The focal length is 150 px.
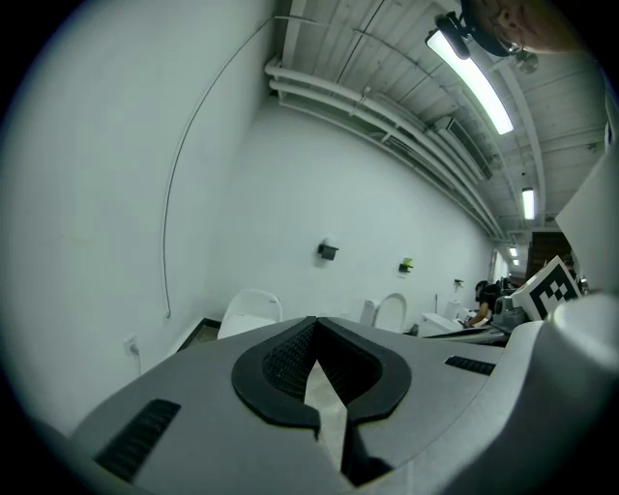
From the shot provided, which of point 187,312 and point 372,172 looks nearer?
point 187,312

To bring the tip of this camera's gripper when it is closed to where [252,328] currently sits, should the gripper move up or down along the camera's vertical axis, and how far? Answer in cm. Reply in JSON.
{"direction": "down", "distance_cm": 49.0}

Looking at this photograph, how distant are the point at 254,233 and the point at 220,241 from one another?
33.9 cm

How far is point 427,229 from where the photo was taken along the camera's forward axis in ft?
5.990

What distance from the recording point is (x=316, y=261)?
1455mm

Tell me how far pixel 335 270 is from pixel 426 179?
6.446ft

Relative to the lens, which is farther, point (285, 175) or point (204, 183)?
point (285, 175)

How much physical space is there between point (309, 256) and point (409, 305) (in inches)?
66.25

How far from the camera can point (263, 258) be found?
4.368 feet

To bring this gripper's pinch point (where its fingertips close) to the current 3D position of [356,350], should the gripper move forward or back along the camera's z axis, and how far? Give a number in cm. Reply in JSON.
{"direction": "back", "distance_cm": 3.9}

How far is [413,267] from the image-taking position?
1794 millimetres

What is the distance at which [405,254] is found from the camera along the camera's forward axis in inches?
68.41

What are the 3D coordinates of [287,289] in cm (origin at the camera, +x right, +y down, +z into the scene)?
(-25.5, 43.0, 140.3)

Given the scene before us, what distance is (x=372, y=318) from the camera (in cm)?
118.6

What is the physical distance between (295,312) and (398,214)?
1687 millimetres

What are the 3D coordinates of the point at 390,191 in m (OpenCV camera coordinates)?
(0.941, -0.669, 1.621)

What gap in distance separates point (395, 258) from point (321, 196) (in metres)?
1.177

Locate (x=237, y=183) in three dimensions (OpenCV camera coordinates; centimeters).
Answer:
(-71.5, -59.4, 122.4)

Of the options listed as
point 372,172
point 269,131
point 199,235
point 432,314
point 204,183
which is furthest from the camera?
point 432,314

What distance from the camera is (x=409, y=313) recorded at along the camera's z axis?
6.076 ft

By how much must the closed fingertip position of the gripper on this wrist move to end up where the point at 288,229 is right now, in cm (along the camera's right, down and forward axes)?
(-24.3, -21.2, 126.0)

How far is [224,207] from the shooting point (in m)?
1.212

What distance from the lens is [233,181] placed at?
121.4cm

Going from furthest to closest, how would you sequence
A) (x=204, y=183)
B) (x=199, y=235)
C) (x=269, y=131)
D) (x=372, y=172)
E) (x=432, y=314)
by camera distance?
(x=432, y=314)
(x=372, y=172)
(x=269, y=131)
(x=199, y=235)
(x=204, y=183)

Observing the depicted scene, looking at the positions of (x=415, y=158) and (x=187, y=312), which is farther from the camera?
(x=415, y=158)

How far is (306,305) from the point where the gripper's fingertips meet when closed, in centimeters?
146.1

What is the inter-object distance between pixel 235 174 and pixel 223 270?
0.916 m
